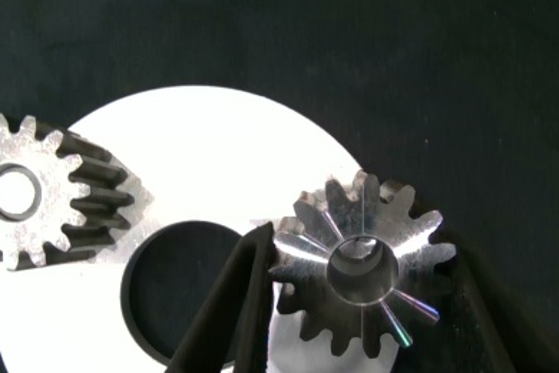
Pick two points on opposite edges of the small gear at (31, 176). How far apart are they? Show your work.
Physical size: about 3.9 cm
Endpoints: (25, 118), (41, 266)
Apparent size = sqrt((41 - 25)^2 + (266 - 118)^2) = 149 px
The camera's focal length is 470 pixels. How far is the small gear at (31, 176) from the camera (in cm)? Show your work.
Distance from the camera = focal length * physical size / apparent size = 470 * 3.9 / 149 = 12.3 cm
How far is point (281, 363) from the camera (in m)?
0.155
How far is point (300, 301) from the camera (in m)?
0.111
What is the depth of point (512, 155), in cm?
16.0
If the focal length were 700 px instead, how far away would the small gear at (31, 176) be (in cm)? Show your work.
Distance from the camera = focal length * physical size / apparent size = 700 * 3.9 / 149 = 18.3 cm
